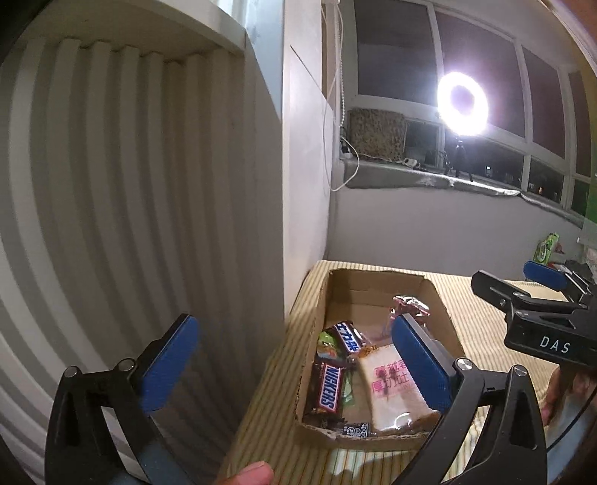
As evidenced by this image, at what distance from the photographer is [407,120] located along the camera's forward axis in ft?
4.058

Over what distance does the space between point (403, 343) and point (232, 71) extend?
0.265 metres

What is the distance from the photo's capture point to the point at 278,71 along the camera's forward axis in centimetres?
17.5

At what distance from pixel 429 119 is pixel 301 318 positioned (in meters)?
1.536

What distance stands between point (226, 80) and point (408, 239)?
0.837 m

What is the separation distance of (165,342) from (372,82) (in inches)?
66.20

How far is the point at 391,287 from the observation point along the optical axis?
0.342 metres

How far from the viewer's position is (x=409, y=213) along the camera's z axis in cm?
80.1

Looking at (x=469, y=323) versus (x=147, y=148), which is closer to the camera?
(x=147, y=148)

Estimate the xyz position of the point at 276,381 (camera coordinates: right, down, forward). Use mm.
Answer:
(-24, 155, 225)

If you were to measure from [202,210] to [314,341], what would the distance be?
19.7 cm

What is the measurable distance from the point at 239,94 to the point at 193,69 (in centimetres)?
7.9

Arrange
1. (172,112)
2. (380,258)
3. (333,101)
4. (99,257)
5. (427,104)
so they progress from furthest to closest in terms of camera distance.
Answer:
(427,104) → (380,258) → (333,101) → (172,112) → (99,257)

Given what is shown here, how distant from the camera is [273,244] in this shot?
0.249m

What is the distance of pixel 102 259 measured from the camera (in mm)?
157

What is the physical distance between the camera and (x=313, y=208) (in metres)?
0.495

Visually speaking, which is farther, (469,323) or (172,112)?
(469,323)

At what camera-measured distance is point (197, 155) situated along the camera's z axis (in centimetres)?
23.0

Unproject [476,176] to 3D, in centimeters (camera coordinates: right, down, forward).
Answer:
(128.0, -48.6, 126.2)

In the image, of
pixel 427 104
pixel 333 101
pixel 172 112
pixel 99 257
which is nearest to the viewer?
pixel 99 257

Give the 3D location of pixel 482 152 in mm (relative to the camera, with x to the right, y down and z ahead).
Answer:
(1328, -656, 1188)

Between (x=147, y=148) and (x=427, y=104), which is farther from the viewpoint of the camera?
(x=427, y=104)

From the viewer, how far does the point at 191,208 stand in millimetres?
258
